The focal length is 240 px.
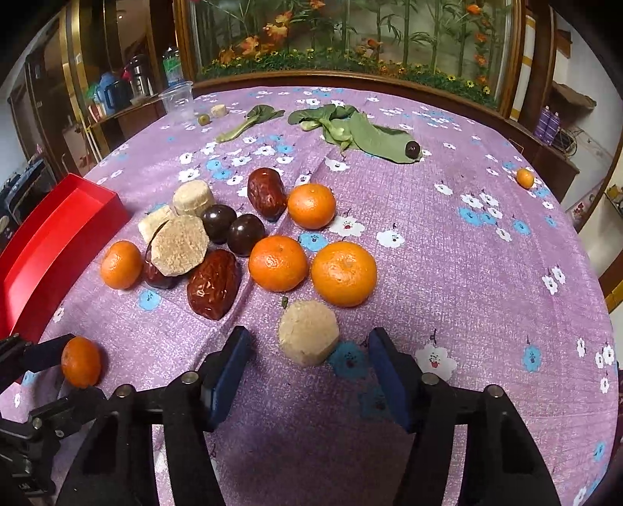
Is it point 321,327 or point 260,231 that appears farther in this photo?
point 260,231

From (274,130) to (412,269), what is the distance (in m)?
0.270

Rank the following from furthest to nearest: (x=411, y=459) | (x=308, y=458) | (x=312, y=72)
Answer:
(x=312, y=72) → (x=308, y=458) → (x=411, y=459)

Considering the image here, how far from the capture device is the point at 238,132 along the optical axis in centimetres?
29.2

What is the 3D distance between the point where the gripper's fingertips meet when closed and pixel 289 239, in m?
0.054

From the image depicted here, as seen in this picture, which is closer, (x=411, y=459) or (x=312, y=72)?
(x=411, y=459)

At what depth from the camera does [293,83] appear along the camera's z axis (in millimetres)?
945

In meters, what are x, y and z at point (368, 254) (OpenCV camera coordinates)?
(0.032, -0.008, 0.124)

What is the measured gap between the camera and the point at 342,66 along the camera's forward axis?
871mm

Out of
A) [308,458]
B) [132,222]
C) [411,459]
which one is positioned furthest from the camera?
[132,222]

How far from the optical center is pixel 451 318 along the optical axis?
12.8 centimetres

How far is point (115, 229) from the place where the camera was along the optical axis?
0.581 feet

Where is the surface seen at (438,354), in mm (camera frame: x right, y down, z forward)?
(74, 49, 115)

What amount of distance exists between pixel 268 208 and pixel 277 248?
0.173 ft

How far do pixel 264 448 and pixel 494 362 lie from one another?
14.1cm

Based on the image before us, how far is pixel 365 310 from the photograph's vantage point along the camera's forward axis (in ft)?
0.435

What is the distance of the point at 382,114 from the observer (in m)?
0.362

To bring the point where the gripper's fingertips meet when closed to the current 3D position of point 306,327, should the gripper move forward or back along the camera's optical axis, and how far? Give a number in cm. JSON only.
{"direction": "back", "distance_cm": 1.8}

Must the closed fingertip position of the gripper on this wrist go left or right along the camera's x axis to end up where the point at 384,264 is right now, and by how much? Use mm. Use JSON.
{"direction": "right", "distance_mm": 50}

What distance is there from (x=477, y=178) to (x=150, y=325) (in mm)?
372

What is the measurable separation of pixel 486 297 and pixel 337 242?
0.384 feet

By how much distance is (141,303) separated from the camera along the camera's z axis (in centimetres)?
13.6

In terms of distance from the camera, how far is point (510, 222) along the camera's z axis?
0.185m

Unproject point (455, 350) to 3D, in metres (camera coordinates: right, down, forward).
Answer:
(0.087, 0.048, 0.115)

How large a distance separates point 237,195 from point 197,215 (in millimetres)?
46

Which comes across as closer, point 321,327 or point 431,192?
point 321,327

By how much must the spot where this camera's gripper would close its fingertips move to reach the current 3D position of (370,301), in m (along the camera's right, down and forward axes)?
(0.036, -0.017, 0.009)
